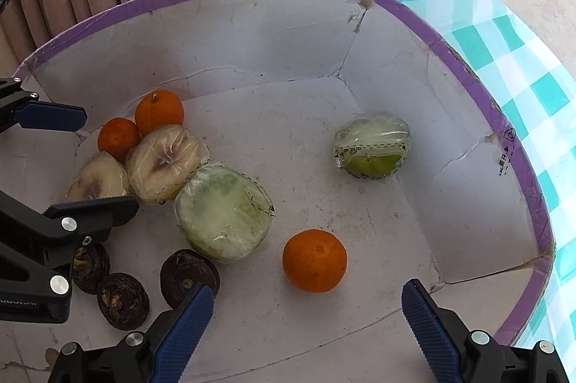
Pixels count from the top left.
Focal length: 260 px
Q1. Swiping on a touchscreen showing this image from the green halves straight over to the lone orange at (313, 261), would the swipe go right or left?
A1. right

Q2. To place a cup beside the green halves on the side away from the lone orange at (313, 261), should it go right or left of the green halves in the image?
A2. left

